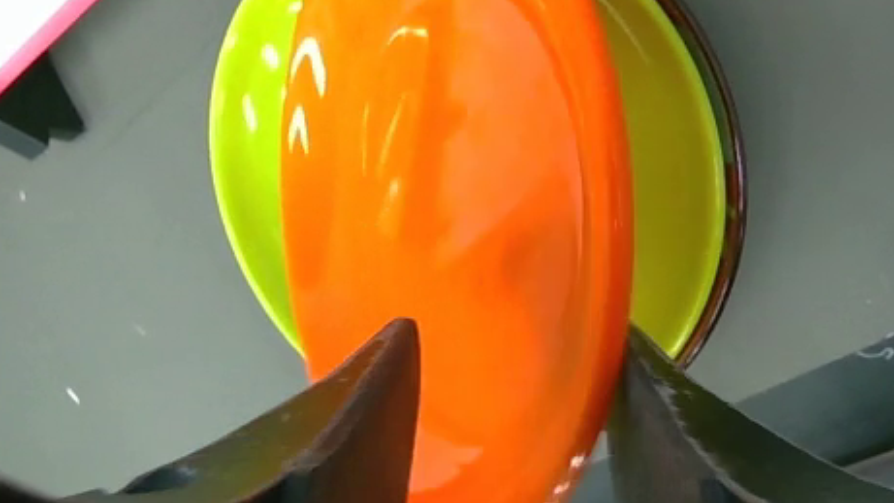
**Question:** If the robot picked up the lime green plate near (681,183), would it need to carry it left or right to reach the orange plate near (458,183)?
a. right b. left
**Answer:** b. left

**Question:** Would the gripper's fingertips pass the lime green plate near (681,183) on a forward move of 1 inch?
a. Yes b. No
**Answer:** b. No

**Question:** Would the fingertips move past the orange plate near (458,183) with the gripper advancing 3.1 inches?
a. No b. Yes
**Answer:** b. Yes

